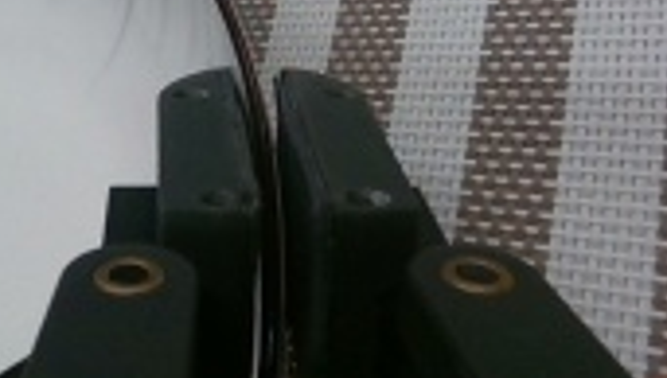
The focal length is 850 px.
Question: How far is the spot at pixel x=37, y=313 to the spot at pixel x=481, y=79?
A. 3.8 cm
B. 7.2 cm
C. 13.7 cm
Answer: B.

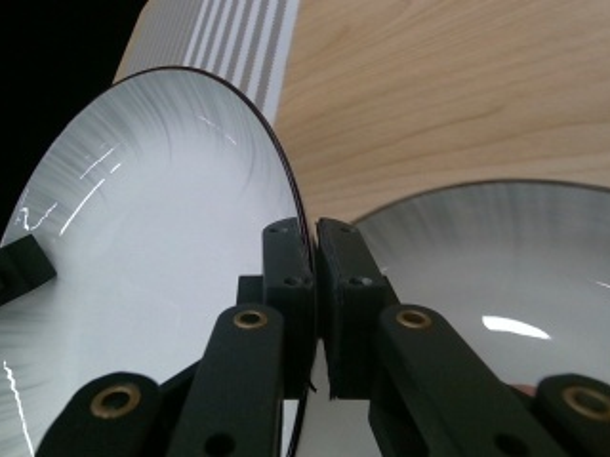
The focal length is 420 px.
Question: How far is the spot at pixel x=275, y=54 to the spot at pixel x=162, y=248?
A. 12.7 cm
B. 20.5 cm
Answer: B.

